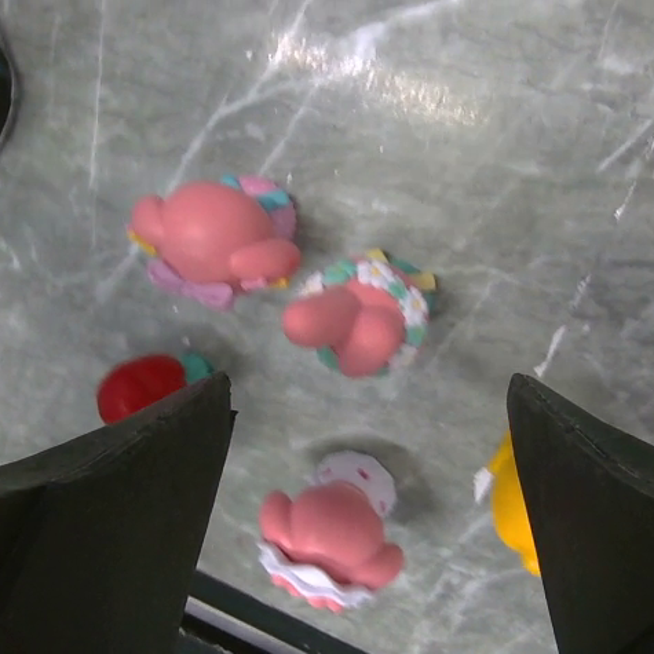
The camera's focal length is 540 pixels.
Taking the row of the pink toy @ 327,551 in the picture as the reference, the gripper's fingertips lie above it.
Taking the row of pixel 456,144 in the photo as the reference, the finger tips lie below it.
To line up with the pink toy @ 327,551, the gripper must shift left.
